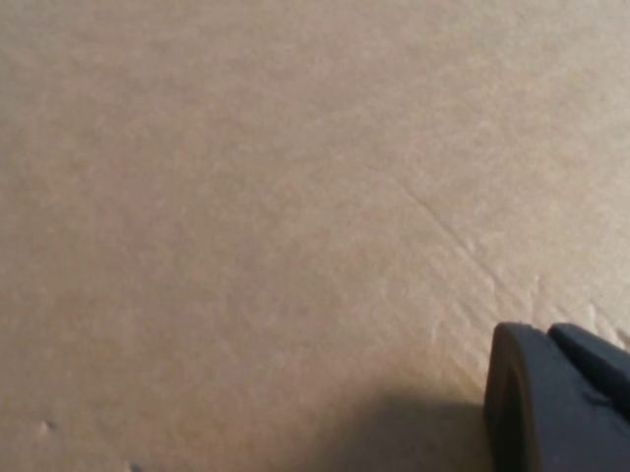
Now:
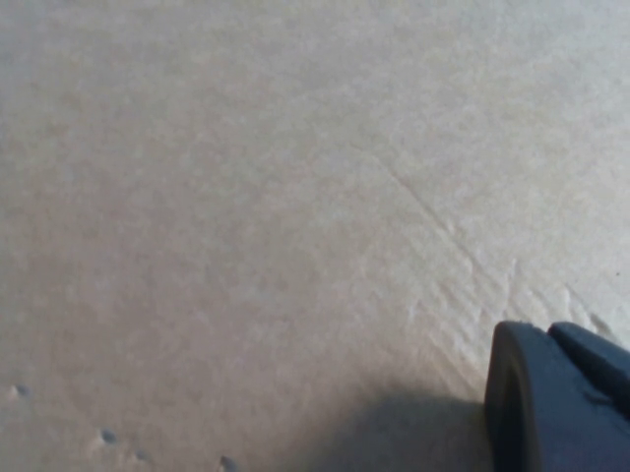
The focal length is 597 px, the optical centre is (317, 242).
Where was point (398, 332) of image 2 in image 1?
[421, 355]
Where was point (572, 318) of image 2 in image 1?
[596, 332]
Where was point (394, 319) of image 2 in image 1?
[416, 341]
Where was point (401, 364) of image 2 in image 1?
[425, 387]
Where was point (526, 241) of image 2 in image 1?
[548, 256]
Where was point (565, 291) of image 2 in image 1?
[590, 307]
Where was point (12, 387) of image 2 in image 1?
[42, 423]
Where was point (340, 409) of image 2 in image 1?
[365, 435]
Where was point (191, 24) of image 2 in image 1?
[206, 54]
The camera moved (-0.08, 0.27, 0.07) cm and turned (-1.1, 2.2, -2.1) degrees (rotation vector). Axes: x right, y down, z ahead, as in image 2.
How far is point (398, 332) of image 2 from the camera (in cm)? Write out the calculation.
Match in image 1: (421, 355)
Lens distortion: small
With the camera's turn undone = (421, 355) rotated by (1.1, -2.2, 2.1) degrees = (393, 346)
Disparity in y = 346 - 332 = 14 px
Pixels from centre = 346 - 242 = 104 px
Depth = (focal length * move down - pixels from centre * move ahead) / disparity = (597 * 0.27 - 104 * 0.07) / 14 = (161.19 - 7.28) / 14 = 153.91 / 14 = 11.0 cm
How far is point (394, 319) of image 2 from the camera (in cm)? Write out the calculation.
Match in image 1: (416, 341)
Lens distortion: small
With the camera's turn undone = (416, 341) rotated by (1.1, -2.2, 2.1) degrees = (389, 332)
Disparity in y = 332 - 319 = 13 px
Pixels from centre = 332 - 242 = 90 px
Depth = (focal length * move down - pixels from centre * move ahead) / disparity = (597 * 0.27 - 90 * 0.07) / 13 = (161.19 - 6.3) / 13 = 154.89 / 13 = 11.9 cm
